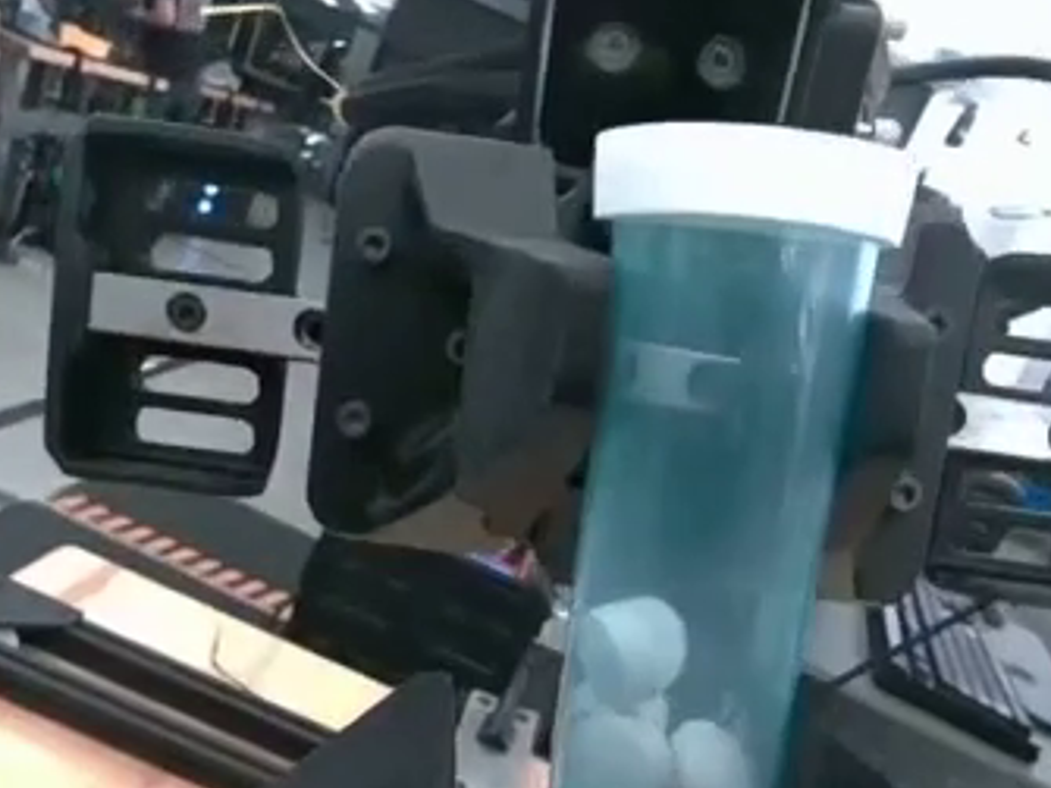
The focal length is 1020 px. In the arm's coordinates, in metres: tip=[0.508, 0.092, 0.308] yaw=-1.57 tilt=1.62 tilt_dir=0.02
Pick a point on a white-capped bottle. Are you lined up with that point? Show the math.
White-capped bottle: pixel (707, 488)
Spot straight below the gripper: below the picture
Error right in the picture ≈ -0.006 m
Error up in the picture ≈ -0.015 m (measured parallel to the ground, though from here the point appears above the landing spot)
Picture right, in the arm's axes = (cos(yaw), sin(yaw)) = (cos(-1.57), sin(-1.57)) = (0.001, -1.000)
Picture up, in the arm's axes = (-sin(yaw), cos(yaw)) = (1.000, 0.001)
Move = error right * picture right + error up * picture up = -0.006 * (0.001, -1.000) + (-0.015) * (1.000, 0.001) = (-0.015, 0.006) m
New position = tip + move = (0.508, 0.092) + (-0.015, 0.006) = (0.493, 0.098) m
Length of the move = sqrt((-0.015)^2 + 0.006^2) = 0.016 m
Lined up (within 0.02 m)? 0.016 < 0.02, so yes
